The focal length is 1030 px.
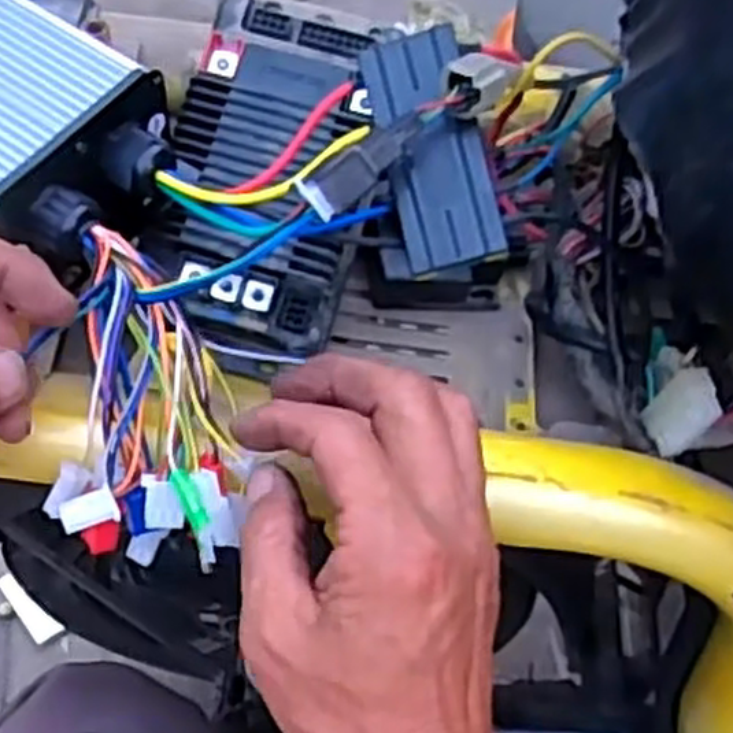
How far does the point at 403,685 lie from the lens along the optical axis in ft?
1.023

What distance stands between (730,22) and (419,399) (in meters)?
0.144

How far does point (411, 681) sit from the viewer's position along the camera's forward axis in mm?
312

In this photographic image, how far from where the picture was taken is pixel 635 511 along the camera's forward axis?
40.0 centimetres

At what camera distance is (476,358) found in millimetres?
487

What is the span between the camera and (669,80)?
342 mm

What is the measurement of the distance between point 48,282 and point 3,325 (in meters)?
0.029

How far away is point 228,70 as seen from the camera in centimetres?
45.7

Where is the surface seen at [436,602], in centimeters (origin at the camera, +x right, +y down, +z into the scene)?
(2.1, 7.1, 31.1)

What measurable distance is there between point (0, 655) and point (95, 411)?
64.7cm

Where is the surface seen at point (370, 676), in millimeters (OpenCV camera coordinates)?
(1, 95, 311)

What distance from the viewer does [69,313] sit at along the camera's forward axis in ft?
1.114

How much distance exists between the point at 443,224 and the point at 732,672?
27.1 centimetres

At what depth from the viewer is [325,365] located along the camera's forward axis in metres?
0.363

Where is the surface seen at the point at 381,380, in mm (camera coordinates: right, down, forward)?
(4, 5, 351)

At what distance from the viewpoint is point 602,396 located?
0.439 m
